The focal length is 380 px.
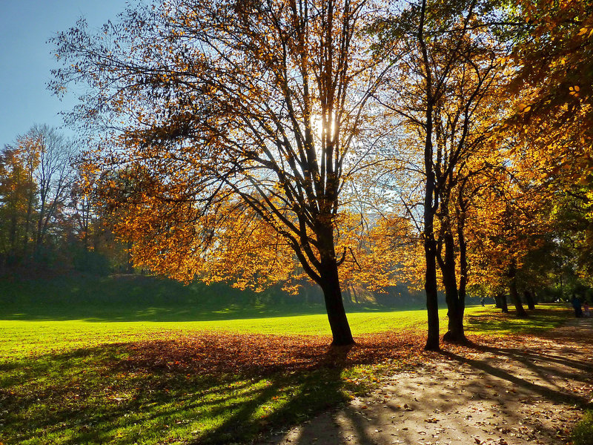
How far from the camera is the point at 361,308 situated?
60094 mm

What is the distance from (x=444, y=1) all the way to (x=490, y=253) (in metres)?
11.8

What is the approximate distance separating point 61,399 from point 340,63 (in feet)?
38.7

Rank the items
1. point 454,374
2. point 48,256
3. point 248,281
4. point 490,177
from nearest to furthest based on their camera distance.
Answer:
point 454,374
point 490,177
point 248,281
point 48,256

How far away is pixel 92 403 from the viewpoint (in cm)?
732

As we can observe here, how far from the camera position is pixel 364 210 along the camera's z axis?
1577 centimetres

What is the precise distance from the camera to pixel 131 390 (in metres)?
8.20

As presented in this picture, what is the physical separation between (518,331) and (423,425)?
18.6 m

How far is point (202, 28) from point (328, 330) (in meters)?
18.7

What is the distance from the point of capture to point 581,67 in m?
4.81

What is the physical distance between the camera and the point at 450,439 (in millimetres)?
5160

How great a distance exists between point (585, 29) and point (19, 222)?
61.7 metres

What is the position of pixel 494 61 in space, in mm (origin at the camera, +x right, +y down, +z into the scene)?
(6634, -5369, 12836)

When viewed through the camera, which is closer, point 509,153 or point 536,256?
point 509,153

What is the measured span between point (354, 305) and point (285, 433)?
58.7 meters

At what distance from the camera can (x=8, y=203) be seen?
48.8 metres

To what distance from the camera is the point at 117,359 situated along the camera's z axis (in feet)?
36.7

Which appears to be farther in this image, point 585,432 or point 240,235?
point 240,235

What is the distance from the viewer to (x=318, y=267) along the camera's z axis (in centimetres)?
1412

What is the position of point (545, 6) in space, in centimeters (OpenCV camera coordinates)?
(378, -328, 582)

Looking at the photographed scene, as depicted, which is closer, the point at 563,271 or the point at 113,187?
the point at 113,187

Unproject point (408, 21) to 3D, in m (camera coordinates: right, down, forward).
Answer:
(2.66, -4.77, 9.10)

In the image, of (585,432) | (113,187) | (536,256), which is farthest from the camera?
(536,256)
